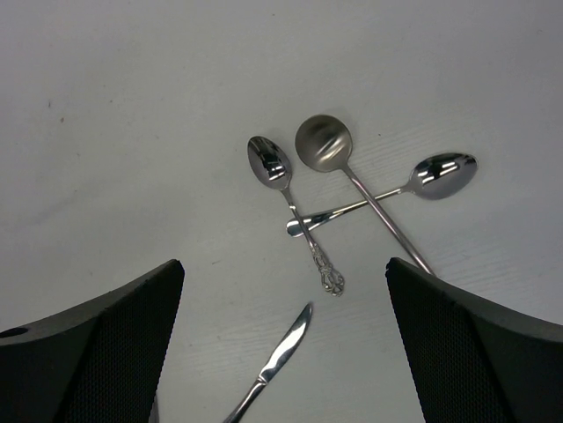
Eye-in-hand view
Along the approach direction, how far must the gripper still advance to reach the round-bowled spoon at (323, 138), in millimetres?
158 millimetres ahead.
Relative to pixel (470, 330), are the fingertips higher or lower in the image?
In the image, the fingertips appear higher than pixel (470, 330).
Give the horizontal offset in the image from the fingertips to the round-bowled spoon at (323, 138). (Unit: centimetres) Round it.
That's 3 centimetres to the right.
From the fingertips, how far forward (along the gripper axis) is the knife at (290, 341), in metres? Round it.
0.04 metres in the pointing direction.
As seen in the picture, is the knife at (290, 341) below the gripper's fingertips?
Yes.
